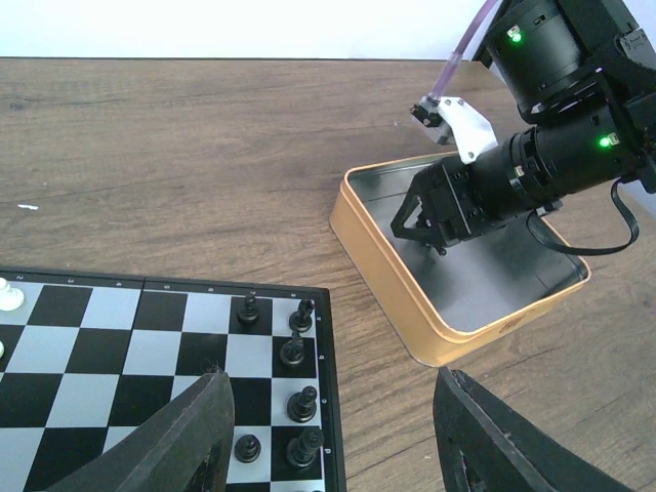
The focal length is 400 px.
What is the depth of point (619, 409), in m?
0.344
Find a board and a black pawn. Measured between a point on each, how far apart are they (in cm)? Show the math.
Board: pixel (104, 349), depth ≈ 25.9 cm
Black pawn: pixel (247, 448), depth ≈ 23.5 cm
Offset in the image plane ≈ 11.2 cm
Depth offset = 25.9 − 23.5 = 2.4 cm
Straight-line distance = √(offset in the image plane² + depth offset²) = √(11.2² + 2.4²) = 11.5 cm
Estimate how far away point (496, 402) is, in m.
0.073
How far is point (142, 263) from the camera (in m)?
0.323
